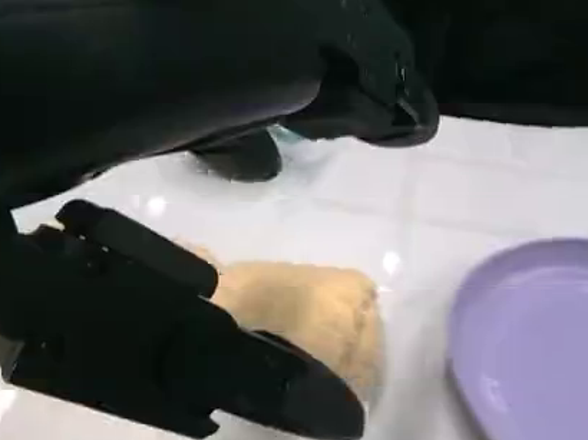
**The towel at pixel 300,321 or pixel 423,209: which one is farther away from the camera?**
pixel 423,209

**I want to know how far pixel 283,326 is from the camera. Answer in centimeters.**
25.2 cm

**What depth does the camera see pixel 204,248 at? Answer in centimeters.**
37.5 cm

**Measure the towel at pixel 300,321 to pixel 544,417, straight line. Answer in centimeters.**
13.0 cm

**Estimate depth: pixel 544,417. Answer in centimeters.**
26.4 cm

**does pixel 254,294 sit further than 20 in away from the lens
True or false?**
false

